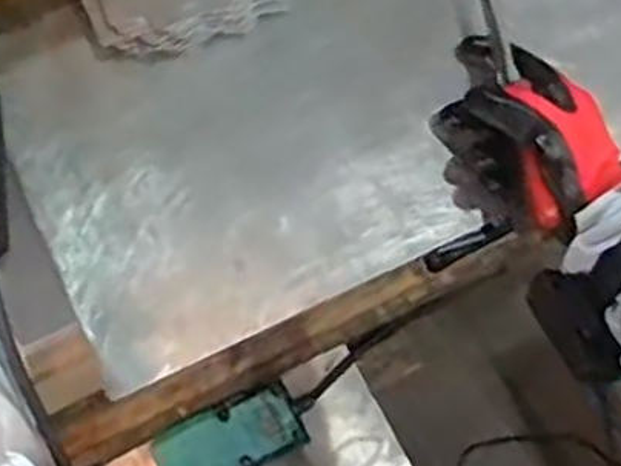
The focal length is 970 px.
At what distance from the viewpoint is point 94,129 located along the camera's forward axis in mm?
638

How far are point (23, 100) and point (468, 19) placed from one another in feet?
1.02

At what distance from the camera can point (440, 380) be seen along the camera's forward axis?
146.0cm

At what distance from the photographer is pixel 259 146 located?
647mm

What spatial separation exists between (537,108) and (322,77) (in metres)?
0.16

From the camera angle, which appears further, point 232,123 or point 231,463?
point 231,463

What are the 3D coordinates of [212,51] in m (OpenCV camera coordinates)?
(-0.067, -0.124, 0.657)

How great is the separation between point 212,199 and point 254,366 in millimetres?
788

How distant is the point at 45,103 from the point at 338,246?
8.63 inches

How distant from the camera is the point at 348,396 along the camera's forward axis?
4.752ft

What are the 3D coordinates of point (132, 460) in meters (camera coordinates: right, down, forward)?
(-0.256, 0.327, 1.394)

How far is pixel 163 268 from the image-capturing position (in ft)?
2.05

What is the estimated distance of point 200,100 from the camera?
0.65 m

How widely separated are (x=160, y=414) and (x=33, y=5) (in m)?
0.82

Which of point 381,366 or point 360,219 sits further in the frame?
point 381,366

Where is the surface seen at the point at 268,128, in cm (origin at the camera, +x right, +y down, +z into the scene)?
(-2.9, -7.1, 65.3)

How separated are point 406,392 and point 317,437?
14.6cm

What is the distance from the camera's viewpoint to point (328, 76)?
0.68 meters

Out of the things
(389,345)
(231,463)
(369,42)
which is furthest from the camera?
(389,345)

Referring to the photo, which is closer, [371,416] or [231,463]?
[231,463]

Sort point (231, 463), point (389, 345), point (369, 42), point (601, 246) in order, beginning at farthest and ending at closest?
1. point (389, 345)
2. point (231, 463)
3. point (369, 42)
4. point (601, 246)

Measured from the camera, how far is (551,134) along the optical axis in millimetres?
567

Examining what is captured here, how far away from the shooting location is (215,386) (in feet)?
4.54
